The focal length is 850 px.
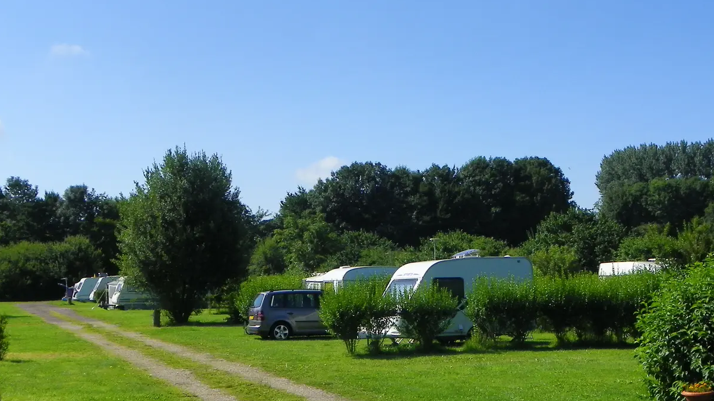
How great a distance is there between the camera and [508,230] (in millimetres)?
77735

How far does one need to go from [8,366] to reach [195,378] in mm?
5165

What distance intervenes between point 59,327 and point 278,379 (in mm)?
21916

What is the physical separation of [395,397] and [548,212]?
6604 cm

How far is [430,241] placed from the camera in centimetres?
5583

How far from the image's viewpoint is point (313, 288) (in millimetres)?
34103

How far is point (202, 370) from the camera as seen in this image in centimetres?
1891

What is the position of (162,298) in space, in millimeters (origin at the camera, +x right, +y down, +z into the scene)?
(-8651, 4366, 38257)

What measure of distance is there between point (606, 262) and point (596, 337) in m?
24.1

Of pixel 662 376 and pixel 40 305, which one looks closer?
pixel 662 376

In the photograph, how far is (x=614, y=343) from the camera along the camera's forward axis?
23.9 metres

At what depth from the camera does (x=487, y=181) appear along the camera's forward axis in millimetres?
77256

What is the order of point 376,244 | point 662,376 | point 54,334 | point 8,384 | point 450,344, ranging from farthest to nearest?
point 376,244
point 54,334
point 450,344
point 8,384
point 662,376

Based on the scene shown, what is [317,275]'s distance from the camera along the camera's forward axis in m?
38.7

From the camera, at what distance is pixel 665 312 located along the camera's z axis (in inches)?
503

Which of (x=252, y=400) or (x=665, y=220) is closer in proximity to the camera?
(x=252, y=400)

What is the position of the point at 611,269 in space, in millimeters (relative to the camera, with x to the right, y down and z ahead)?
(12257, 3307, 40055)

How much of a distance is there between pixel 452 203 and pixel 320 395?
63559 mm

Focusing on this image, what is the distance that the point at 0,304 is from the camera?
216 feet

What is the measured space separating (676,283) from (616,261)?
111ft

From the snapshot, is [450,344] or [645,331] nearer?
[645,331]

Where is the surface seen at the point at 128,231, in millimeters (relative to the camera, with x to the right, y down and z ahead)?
(-10335, 1395, 39031)

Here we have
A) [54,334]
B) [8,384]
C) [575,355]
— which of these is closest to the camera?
[8,384]
